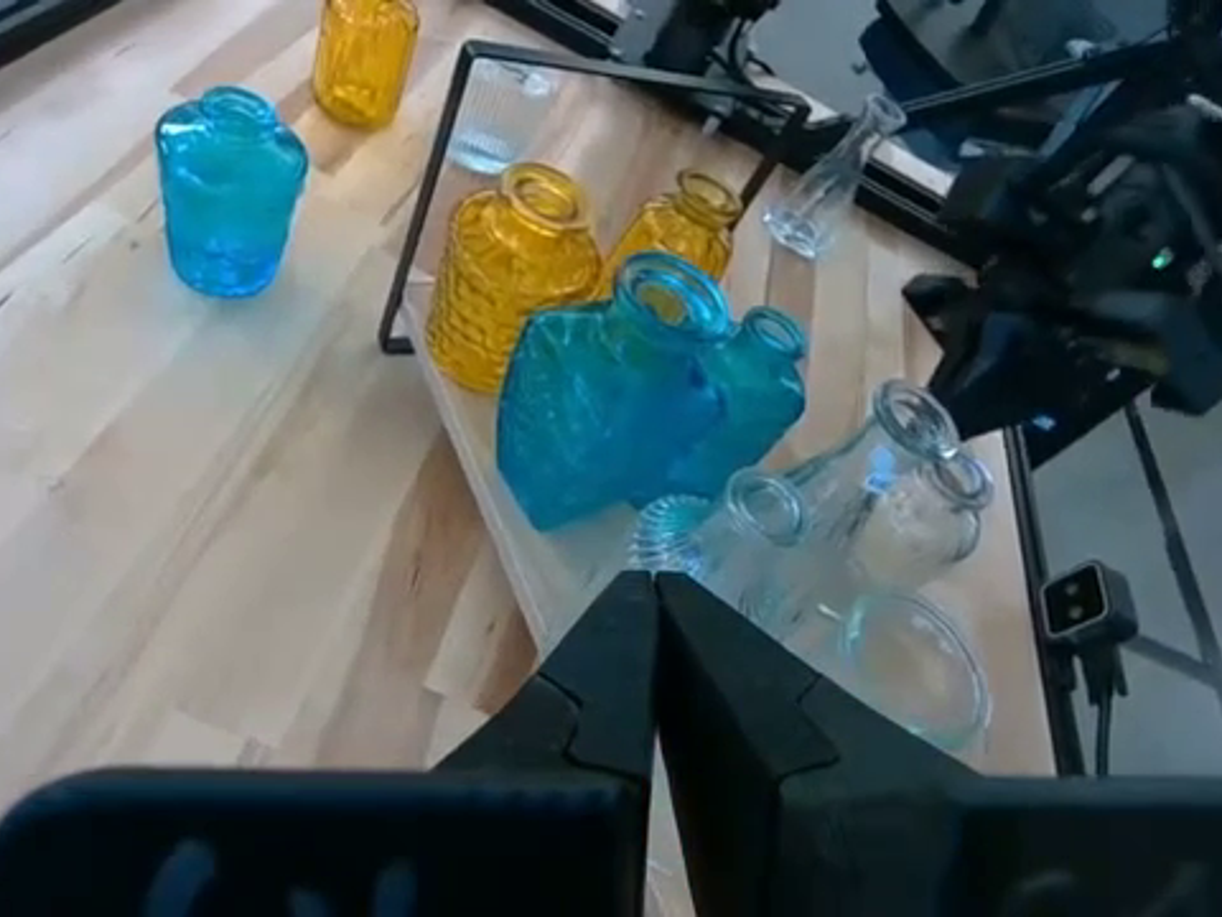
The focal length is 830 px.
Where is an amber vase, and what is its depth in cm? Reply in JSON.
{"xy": [520, 266], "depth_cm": 35.9}
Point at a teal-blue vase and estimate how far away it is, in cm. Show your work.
Pixel: (232, 156)
Edges: (224, 87), (248, 294)
Span in the image = sqrt((248 - 224)^2 + (294 - 87)^2) = 208 px
Physical span: about 10.2 cm
Distance = focal length * physical span / span in the image = 830 * 10.2 / 208 = 40.7 cm
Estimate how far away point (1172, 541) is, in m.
2.419
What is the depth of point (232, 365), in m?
0.420
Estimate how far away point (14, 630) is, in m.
0.312
